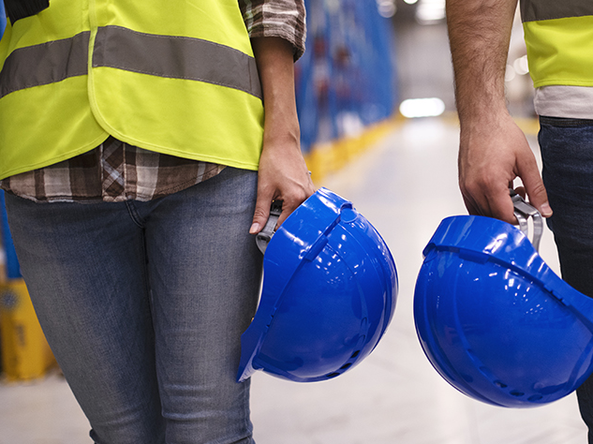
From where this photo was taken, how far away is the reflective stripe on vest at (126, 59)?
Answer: approx. 936 mm
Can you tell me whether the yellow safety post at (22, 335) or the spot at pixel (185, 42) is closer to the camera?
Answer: the spot at pixel (185, 42)
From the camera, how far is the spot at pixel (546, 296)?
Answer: approx. 871 mm
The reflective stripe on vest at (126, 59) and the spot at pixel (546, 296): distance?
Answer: approx. 561 mm
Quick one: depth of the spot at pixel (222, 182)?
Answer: approx. 992 mm
